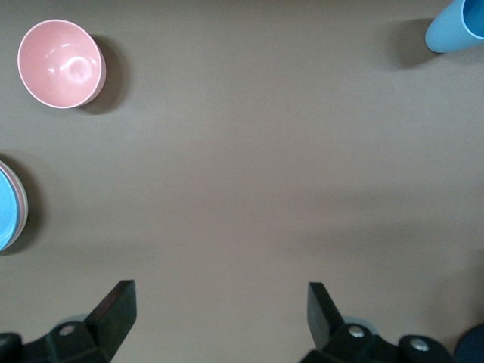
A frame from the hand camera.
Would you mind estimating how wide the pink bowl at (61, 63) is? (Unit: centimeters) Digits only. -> 13.4
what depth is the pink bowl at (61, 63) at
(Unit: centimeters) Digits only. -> 49.8
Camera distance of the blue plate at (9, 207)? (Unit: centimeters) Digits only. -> 53.6
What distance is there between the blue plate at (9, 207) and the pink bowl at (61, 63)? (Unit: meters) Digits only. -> 0.280
